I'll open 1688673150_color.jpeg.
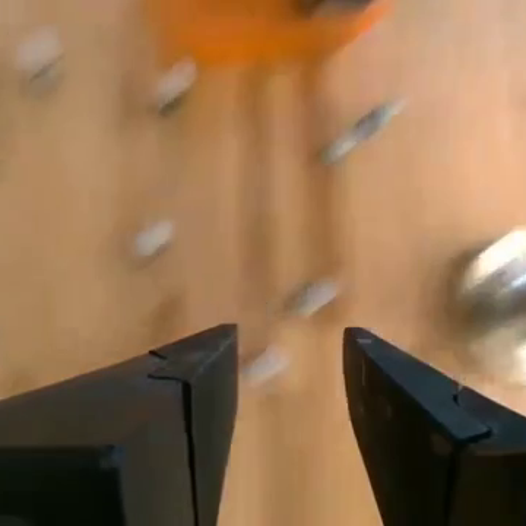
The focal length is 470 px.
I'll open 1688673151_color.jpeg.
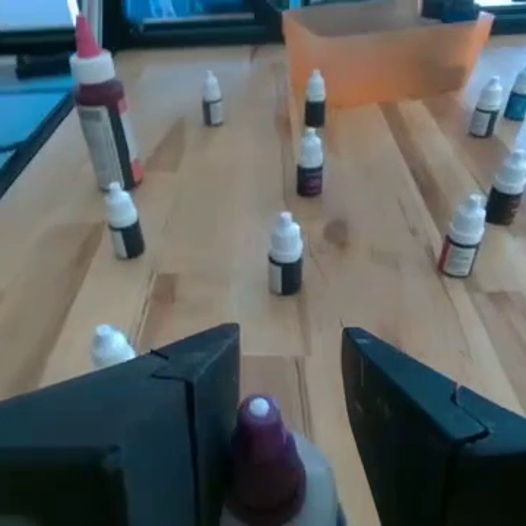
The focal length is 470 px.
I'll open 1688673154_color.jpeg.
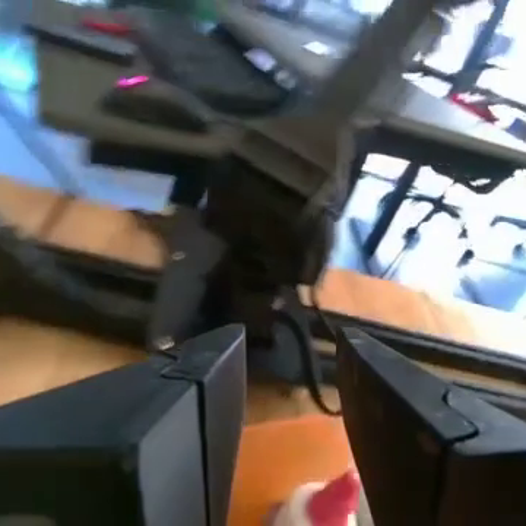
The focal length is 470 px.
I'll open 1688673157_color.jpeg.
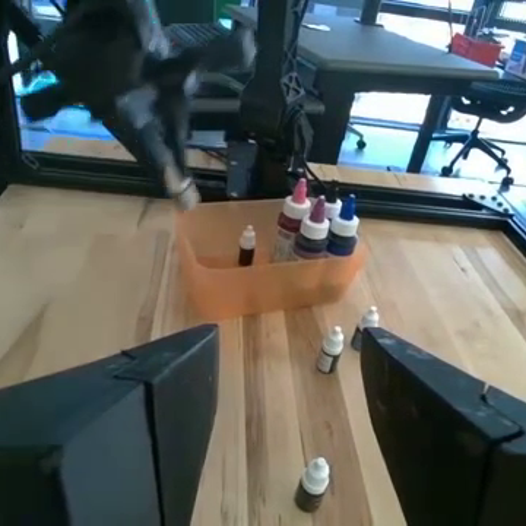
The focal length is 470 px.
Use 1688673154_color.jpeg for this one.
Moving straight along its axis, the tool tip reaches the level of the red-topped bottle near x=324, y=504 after 3.0 cm.
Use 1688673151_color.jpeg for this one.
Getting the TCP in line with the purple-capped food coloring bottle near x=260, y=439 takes 0.9 cm to the left and 0.2 cm down.
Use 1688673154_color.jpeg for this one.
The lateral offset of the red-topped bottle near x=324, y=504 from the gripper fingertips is 1.4 cm to the right.
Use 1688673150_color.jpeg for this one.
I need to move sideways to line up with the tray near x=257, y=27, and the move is 0.7 cm to the left.
